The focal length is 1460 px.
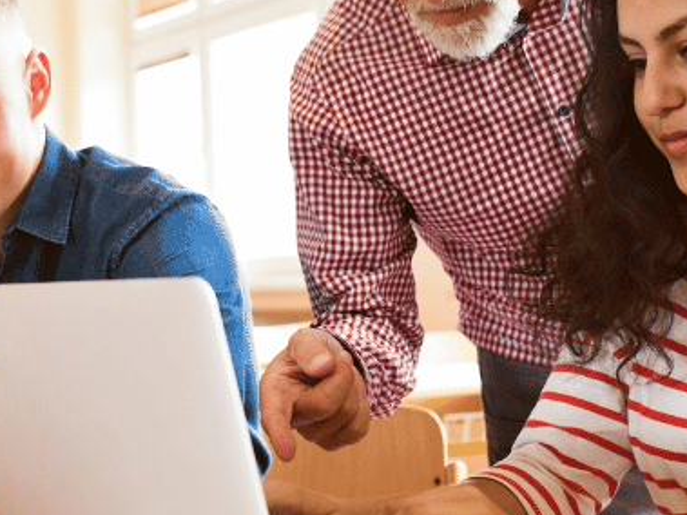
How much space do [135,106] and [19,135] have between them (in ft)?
13.8

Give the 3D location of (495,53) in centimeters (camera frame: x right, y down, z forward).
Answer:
(19, -26, 191)

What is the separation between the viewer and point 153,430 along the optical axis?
81cm

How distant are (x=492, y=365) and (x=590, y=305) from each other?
30.8 inches

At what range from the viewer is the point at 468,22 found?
5.84ft

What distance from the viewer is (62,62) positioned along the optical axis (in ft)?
18.7

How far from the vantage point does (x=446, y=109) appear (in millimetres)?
1936

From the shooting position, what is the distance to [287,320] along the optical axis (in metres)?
4.68

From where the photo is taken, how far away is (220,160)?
5.31 m

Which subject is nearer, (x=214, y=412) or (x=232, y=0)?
(x=214, y=412)

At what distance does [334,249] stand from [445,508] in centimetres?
87

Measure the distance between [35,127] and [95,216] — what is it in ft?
0.45

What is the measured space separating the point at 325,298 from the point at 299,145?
0.72 feet

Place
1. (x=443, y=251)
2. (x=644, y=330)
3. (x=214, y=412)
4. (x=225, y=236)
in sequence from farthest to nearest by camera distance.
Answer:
(x=443, y=251), (x=225, y=236), (x=644, y=330), (x=214, y=412)

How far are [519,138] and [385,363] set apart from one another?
0.34 meters

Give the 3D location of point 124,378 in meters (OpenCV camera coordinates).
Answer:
(-0.12, 0.07, 0.82)

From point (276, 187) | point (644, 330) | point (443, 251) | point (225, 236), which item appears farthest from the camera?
point (276, 187)

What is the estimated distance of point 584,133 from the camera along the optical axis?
1.48m

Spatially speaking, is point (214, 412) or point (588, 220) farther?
point (588, 220)

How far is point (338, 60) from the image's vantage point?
6.64 feet

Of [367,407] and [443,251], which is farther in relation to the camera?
[443,251]

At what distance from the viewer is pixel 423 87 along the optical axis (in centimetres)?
195

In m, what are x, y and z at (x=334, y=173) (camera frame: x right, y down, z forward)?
(-0.01, -0.12, 2.05)
